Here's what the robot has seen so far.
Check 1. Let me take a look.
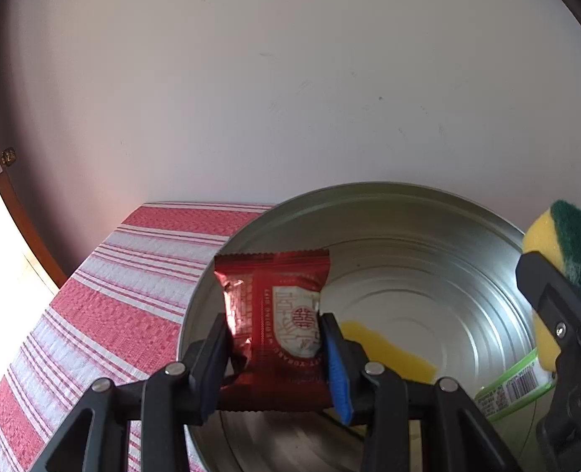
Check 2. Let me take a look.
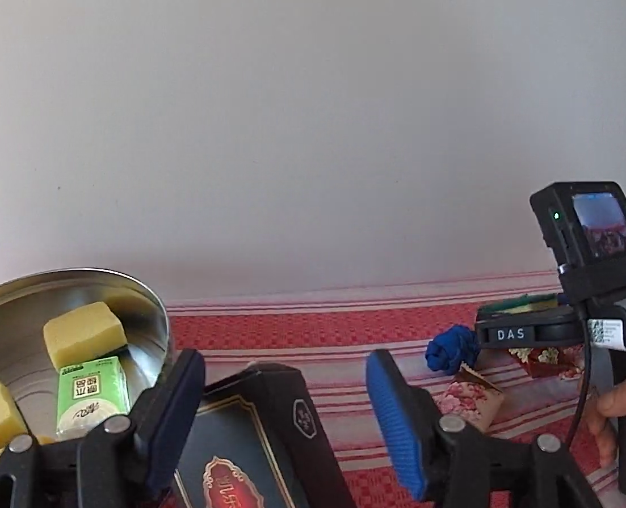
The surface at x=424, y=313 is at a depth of 12.7 inches.
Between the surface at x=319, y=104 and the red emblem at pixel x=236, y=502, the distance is 12.3 inches.
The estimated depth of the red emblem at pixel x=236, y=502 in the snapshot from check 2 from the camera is 3.7 inches.
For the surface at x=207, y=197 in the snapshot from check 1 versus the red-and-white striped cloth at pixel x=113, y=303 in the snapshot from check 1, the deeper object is the surface at x=207, y=197 in the snapshot from check 1.
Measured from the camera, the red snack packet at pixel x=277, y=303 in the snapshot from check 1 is 3.9 inches away.
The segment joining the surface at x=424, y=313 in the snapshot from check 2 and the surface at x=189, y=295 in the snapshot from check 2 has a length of 9.9 inches.
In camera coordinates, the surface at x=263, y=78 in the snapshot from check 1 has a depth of 9.1 inches.
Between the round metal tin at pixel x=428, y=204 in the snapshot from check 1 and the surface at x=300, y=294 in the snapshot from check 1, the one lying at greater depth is the round metal tin at pixel x=428, y=204 in the snapshot from check 1.
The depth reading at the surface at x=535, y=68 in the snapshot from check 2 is 12.2 inches.
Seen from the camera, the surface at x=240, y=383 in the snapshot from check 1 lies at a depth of 3.3 inches.
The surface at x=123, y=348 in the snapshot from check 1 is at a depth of 6.5 inches.
